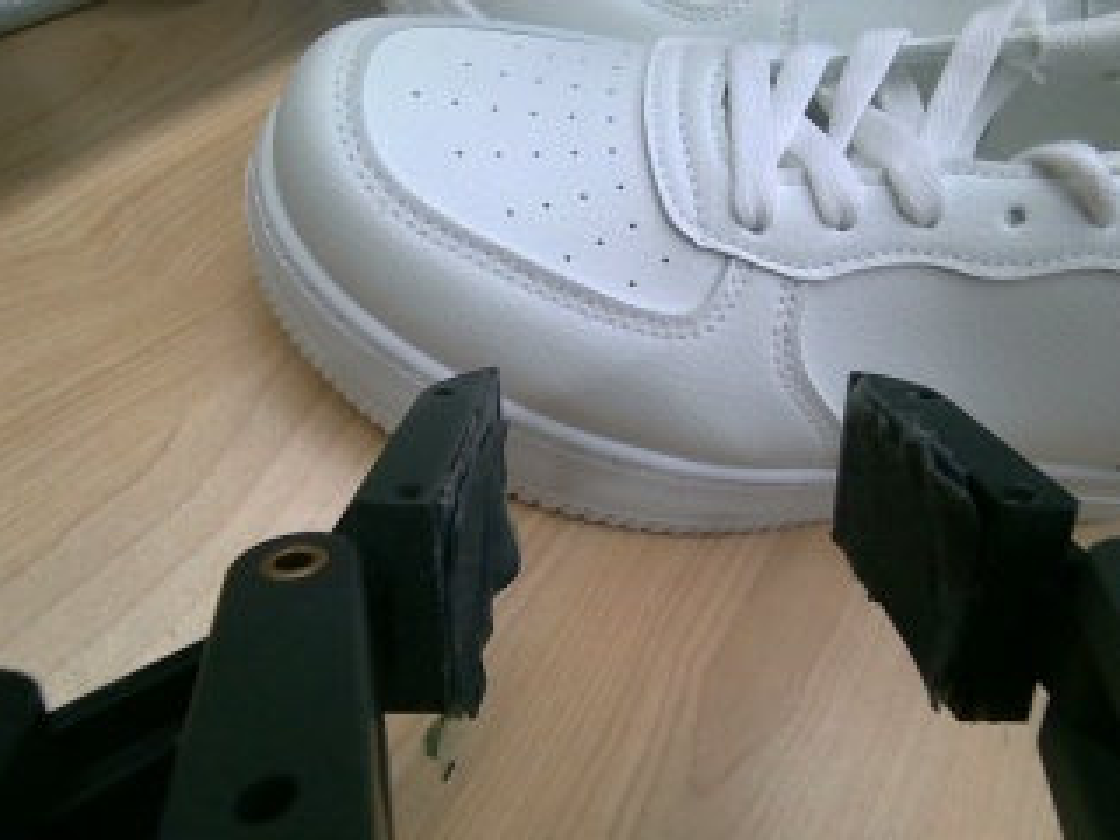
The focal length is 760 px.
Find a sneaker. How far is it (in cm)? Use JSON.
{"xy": [565, 208], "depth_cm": 14.1}
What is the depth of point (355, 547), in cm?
7.4
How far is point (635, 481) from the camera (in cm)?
16.0
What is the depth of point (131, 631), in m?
0.137
